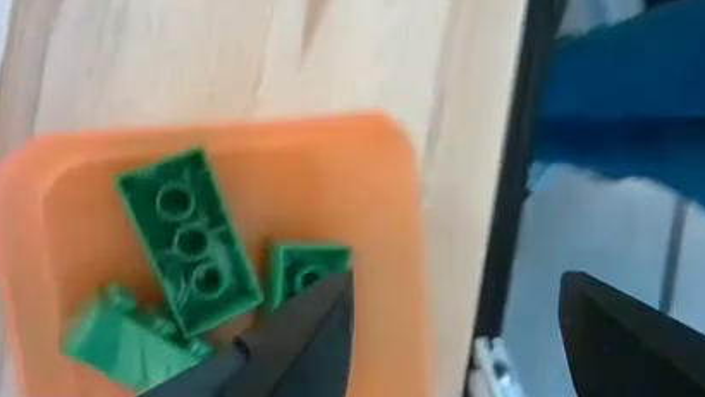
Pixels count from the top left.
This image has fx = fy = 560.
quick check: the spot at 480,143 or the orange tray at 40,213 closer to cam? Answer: The orange tray at 40,213
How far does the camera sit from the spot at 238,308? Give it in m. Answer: 0.207 m
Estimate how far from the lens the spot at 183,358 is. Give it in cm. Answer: 19.8 cm
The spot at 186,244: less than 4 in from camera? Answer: No
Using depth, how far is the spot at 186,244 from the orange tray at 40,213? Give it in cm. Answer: 5.5 cm
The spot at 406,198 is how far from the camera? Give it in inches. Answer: 10.7 in
